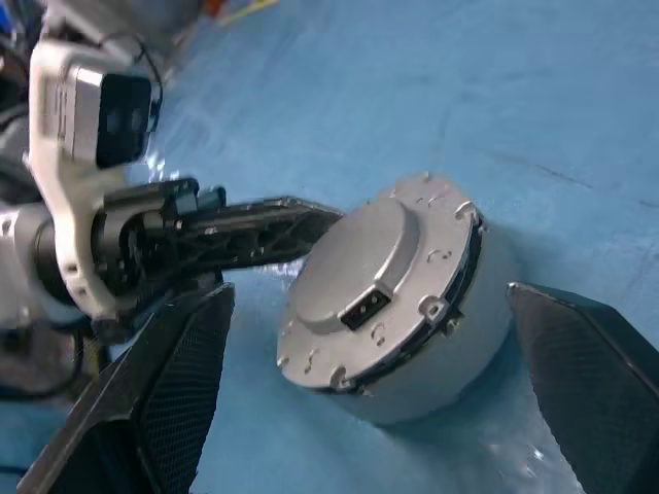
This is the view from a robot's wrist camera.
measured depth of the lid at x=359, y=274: 14.0 cm.
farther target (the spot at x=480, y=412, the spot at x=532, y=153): The spot at x=532, y=153.
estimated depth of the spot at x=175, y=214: 17.2 cm.
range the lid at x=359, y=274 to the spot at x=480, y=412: 6.7 cm.
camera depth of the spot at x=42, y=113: 15.4 cm.
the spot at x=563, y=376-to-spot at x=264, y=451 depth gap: 12.5 cm.
